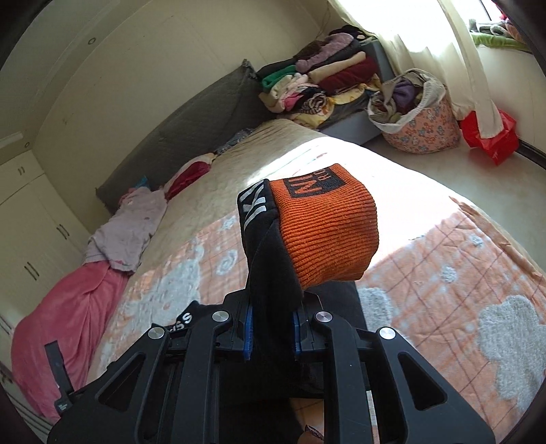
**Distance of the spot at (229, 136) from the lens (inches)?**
Approx. 69.5in

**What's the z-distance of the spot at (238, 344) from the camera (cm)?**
Approx. 6.6cm

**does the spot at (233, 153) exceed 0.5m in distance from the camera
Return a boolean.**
True

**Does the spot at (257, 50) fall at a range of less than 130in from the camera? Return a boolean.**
True

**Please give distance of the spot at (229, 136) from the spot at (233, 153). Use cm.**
Approx. 56.2cm

